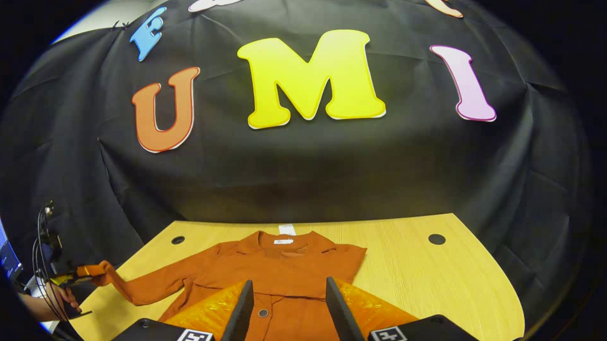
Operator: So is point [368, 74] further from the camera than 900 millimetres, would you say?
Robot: no
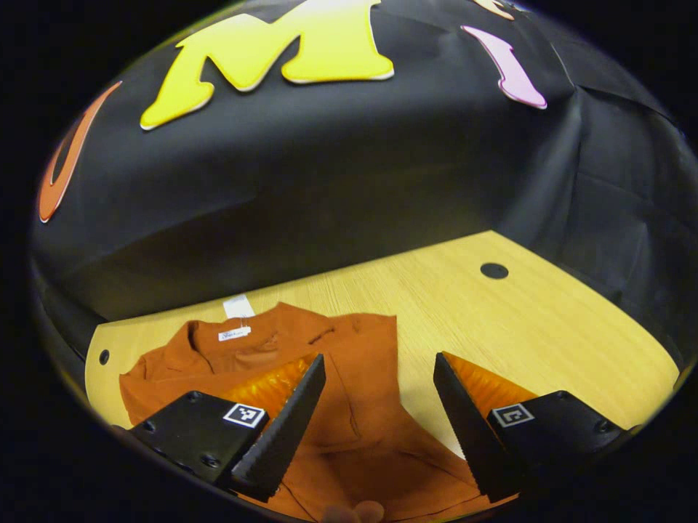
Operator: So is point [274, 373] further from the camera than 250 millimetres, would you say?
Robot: no
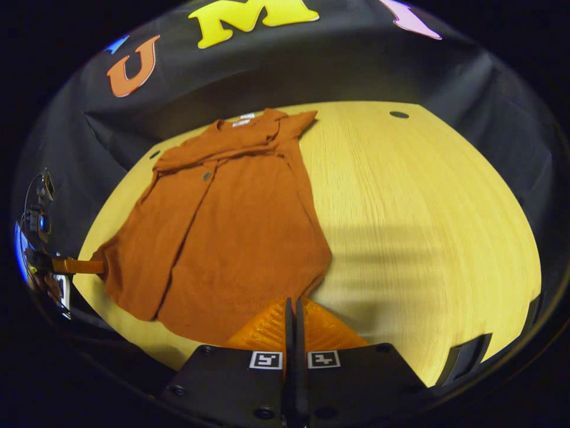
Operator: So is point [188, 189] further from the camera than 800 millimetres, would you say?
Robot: no
